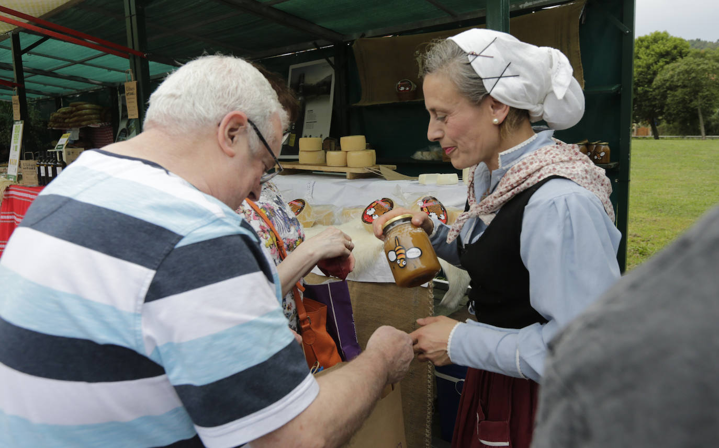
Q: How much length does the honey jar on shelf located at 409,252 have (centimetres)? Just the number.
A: 11.6
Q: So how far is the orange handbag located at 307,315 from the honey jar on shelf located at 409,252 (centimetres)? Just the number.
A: 25.2
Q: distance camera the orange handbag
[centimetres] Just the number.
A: 101.5
